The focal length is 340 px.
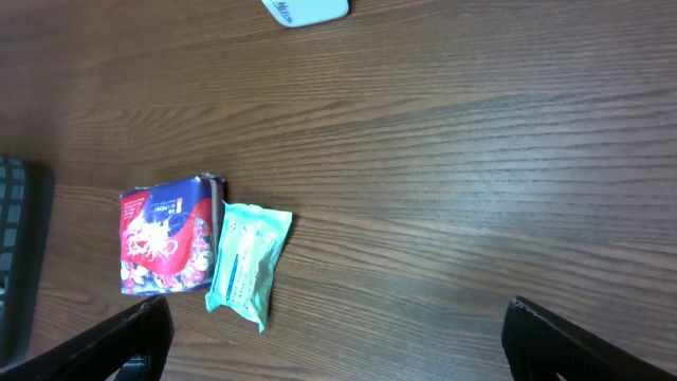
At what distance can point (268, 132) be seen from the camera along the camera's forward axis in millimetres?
404

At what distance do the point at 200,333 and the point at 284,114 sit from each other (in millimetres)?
283

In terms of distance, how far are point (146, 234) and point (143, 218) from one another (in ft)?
0.065

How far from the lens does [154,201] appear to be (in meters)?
0.390

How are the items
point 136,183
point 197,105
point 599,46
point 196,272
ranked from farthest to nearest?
point 136,183 → point 197,105 → point 196,272 → point 599,46

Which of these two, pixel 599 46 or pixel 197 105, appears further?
pixel 197 105

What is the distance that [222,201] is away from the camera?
391mm

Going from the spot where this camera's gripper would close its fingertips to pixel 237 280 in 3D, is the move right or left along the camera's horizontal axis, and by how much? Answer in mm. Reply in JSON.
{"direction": "left", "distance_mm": 103}

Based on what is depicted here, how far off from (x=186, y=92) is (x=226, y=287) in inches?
10.71

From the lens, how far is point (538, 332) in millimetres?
78

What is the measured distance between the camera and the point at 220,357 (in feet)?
1.312

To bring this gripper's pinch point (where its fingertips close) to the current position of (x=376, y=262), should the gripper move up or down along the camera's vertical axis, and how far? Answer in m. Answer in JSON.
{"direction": "down", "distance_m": 0.038}

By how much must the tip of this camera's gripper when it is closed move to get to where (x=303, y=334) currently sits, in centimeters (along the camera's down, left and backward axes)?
(11.9, 3.4, -26.5)

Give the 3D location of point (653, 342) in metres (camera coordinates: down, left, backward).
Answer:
(0.111, -0.229, -0.246)

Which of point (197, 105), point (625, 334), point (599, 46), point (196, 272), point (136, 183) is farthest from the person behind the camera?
point (136, 183)

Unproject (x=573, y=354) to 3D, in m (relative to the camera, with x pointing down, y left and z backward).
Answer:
(0.033, -0.047, -0.067)

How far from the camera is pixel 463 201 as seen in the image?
30.8cm

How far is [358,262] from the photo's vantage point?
343mm

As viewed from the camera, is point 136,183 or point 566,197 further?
point 136,183

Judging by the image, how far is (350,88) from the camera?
366 mm

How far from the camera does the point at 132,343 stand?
7.7cm

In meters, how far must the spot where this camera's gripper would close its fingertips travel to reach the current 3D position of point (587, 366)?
0.057

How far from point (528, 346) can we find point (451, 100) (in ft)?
0.904

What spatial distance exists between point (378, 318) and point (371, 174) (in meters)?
0.140

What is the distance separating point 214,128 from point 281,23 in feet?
0.507

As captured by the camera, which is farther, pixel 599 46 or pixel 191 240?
pixel 191 240

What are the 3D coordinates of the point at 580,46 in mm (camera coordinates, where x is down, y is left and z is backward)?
(-119, -204, -283)
